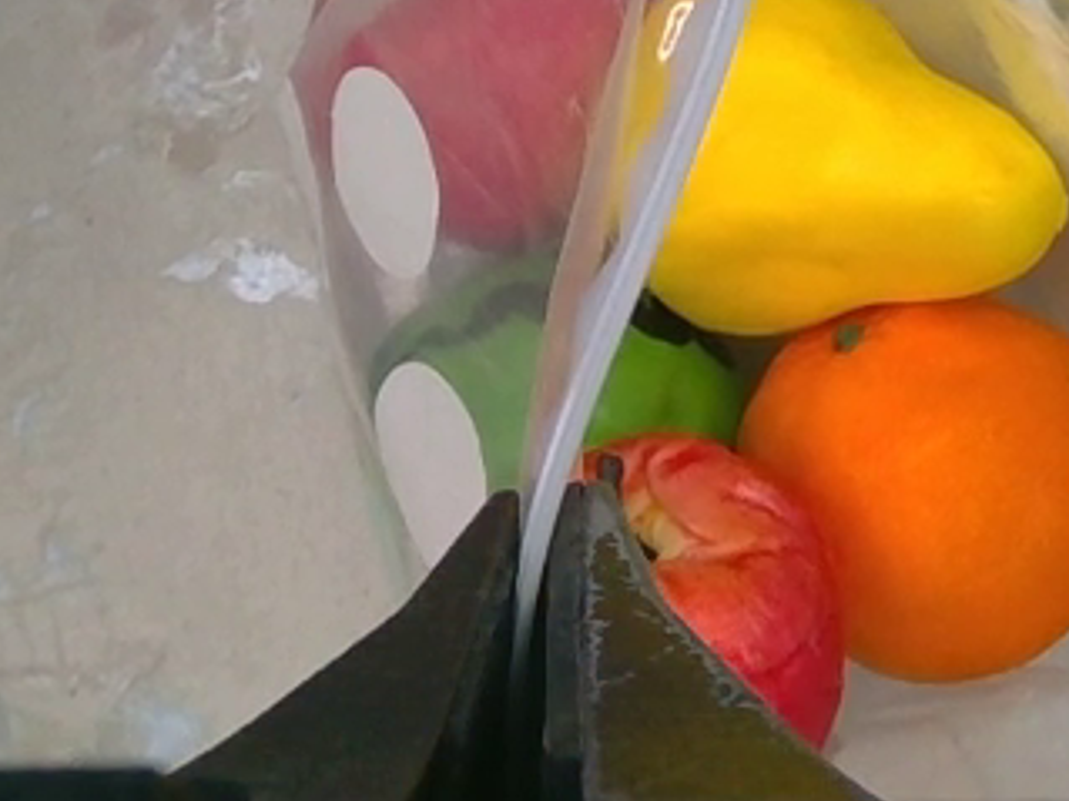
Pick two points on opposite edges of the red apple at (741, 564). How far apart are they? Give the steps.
Actual size ≈ 5.1 cm
Edges: (626, 440), (843, 674)
Apparent size = sqrt((843 - 626)^2 + (674 - 440)^2) = 319 px
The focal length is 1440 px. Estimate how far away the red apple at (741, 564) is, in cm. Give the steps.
Distance = focal length * actual size / apparent size = 1440 * 5.1 / 319 = 23.0 cm
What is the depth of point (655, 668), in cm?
9.4
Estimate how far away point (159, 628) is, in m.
0.37
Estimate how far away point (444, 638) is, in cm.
9.8
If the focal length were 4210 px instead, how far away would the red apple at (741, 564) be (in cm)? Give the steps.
Distance = focal length * actual size / apparent size = 4210 * 5.1 / 319 = 67.3 cm
